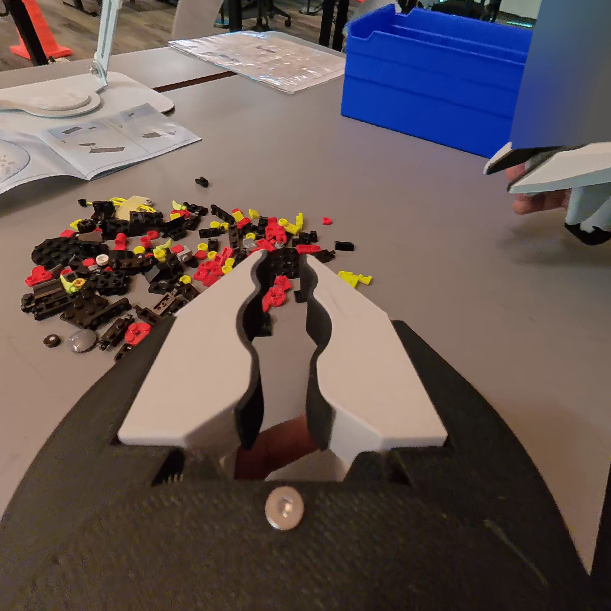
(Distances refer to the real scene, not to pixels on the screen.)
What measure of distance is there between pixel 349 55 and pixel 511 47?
0.888 ft

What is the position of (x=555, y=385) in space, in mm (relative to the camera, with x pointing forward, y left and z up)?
(223, -160, -50)

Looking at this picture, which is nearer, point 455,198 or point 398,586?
point 398,586

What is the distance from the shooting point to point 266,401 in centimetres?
19.0

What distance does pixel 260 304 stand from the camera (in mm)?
100

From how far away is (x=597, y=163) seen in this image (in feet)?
0.59

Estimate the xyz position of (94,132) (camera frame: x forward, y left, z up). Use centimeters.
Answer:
(33.3, 23.4, 19.1)

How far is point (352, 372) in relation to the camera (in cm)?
8.0

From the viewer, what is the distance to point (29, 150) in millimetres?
282

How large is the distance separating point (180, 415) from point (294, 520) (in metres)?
0.03

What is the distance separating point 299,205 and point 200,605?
299mm

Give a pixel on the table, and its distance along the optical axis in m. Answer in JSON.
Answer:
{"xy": [447, 319], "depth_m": 0.245}

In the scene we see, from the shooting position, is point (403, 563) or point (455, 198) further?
point (455, 198)

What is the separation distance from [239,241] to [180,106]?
28.2cm

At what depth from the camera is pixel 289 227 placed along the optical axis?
27.9 centimetres

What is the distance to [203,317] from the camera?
94mm

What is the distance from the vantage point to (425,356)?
8.5 centimetres

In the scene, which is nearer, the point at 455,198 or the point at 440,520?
the point at 440,520
